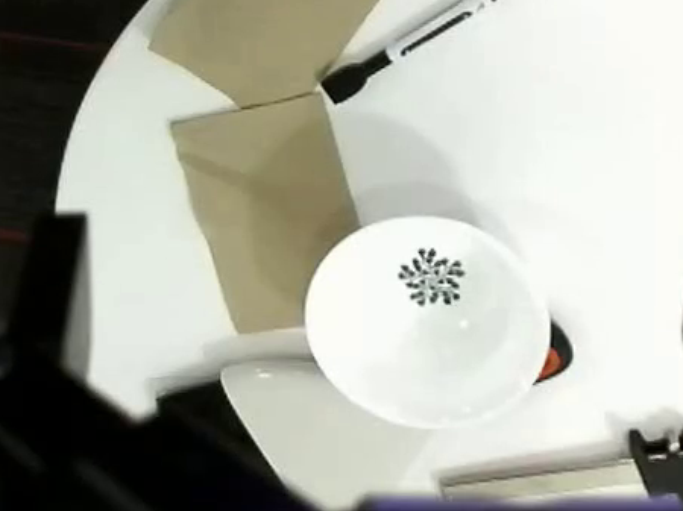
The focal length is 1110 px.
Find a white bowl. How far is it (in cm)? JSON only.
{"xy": [428, 328], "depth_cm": 72.6}
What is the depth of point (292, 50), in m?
0.700
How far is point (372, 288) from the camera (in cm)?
71.2
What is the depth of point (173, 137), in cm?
73.9
